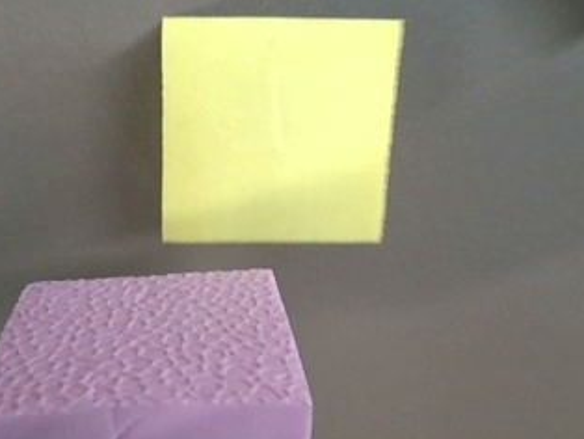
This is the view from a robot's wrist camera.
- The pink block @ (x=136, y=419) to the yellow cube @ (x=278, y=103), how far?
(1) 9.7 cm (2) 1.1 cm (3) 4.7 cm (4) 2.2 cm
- (1) 9.7 cm
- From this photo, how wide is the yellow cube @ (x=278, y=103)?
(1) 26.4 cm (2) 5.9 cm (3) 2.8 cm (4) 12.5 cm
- (2) 5.9 cm
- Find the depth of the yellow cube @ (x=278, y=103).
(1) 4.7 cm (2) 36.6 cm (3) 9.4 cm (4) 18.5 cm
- (4) 18.5 cm
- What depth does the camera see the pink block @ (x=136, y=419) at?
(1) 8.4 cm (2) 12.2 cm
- (2) 12.2 cm
